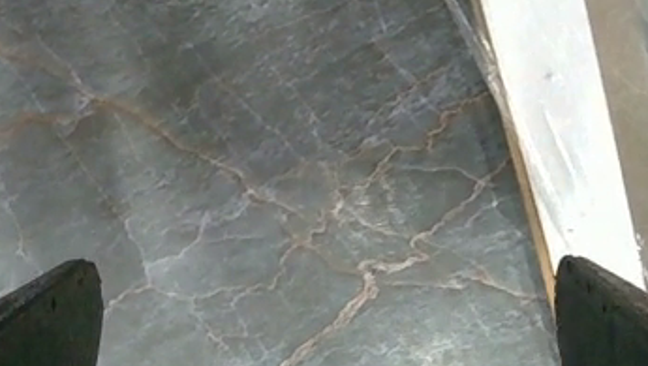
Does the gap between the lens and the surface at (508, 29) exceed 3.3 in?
Yes

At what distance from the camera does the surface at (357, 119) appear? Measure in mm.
~152 mm

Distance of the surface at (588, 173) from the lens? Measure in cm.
~15 cm

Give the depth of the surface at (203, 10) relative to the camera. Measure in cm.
~14 cm

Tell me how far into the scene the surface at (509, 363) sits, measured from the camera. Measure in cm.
~18 cm

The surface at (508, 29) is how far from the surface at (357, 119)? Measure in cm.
~3 cm

